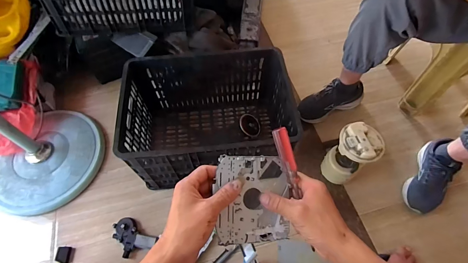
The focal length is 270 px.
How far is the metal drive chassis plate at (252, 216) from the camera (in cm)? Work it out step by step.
Edge pixels: (251, 156), (251, 243)
Real size ≈ 12.8 cm
Size in pixels = 243 - 156 = 87 px
Depth = focal length · real size / size in pixels = 270 · 12.8 / 87 = 39.7 cm
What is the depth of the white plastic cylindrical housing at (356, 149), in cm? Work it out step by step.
Edge pixels: (321, 173), (379, 132)
Real size ≈ 21.6 cm
Size in pixels = √((379 - 321)² + (173 - 132)²) = 71 px
Depth = focal length · real size / size in pixels = 270 · 21.6 / 71 = 82.1 cm
